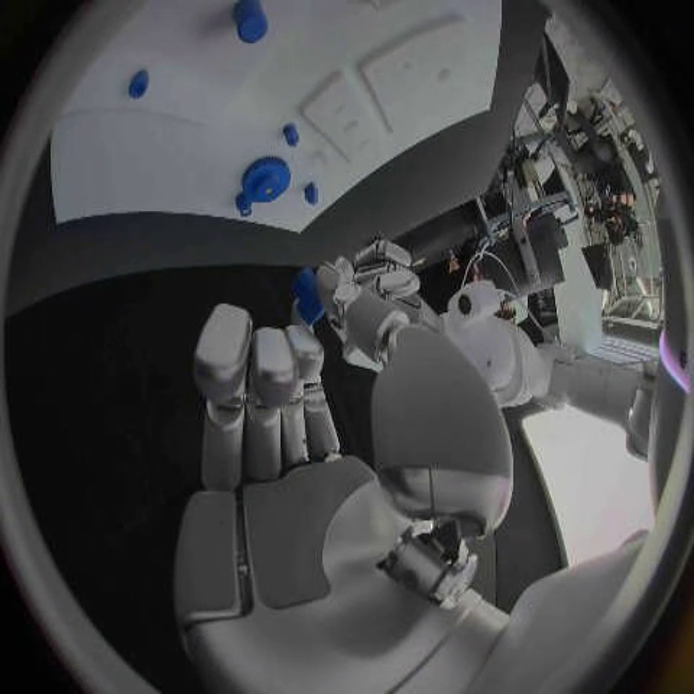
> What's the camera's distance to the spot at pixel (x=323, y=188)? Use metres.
I'd estimate 0.272 m.
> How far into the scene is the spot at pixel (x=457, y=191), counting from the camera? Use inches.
Close to 16.8 in.
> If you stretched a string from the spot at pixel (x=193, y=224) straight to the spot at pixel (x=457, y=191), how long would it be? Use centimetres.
Best guess: 62.2 cm.
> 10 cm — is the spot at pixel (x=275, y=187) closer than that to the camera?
no
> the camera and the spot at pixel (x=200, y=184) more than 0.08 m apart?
yes
